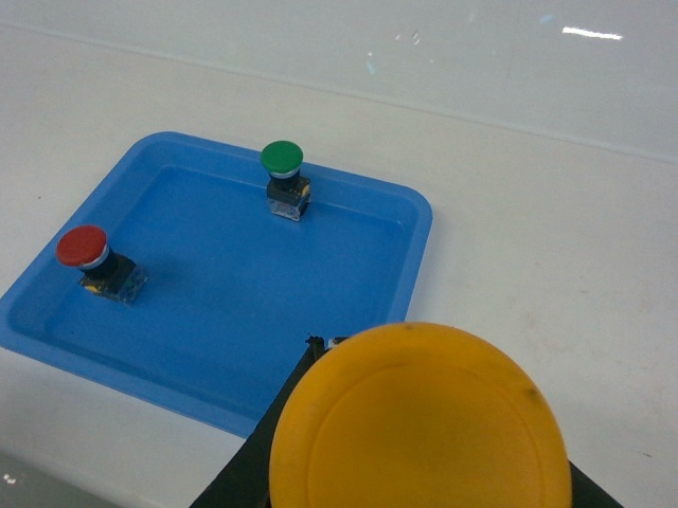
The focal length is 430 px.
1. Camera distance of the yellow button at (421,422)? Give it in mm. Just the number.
64
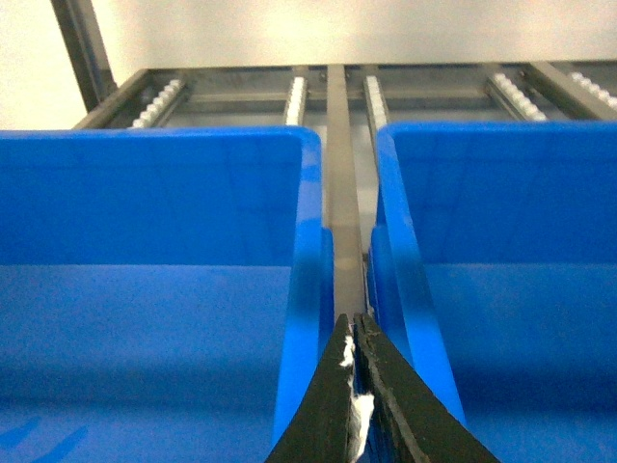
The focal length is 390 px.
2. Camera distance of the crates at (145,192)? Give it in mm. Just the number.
353
